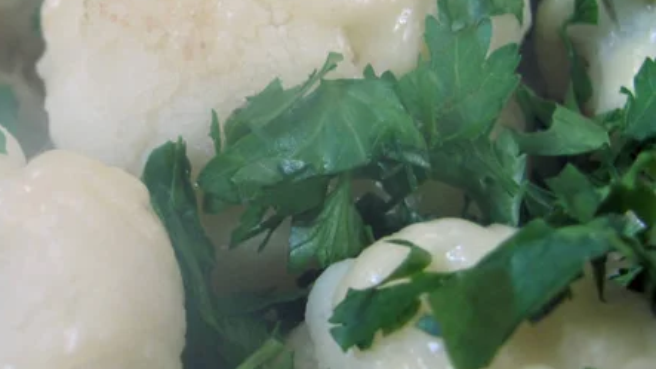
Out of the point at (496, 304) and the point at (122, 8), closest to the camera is the point at (496, 304).
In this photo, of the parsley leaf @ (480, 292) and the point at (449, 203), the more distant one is the point at (449, 203).
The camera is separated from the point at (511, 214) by 16.0 centimetres.
